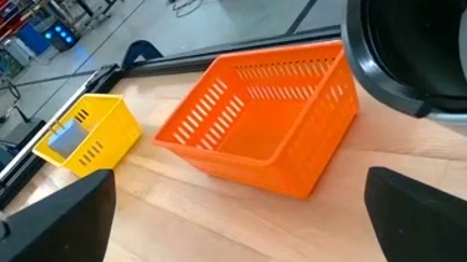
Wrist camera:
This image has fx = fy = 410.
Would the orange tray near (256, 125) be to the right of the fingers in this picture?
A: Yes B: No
A
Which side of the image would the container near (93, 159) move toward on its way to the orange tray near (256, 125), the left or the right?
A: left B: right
B
